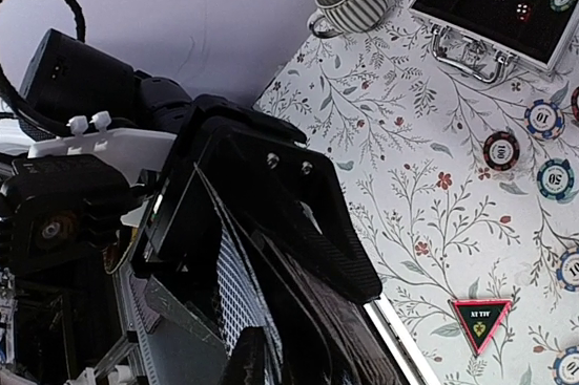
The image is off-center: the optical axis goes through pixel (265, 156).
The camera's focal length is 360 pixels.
Operator: Give me the position of the small triangle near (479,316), taking the gripper's closed fingertip point as the reference, in centimeters along the camera axes (x right, y down, z forward).
Robot: [20.5, 10.2, 18.6]
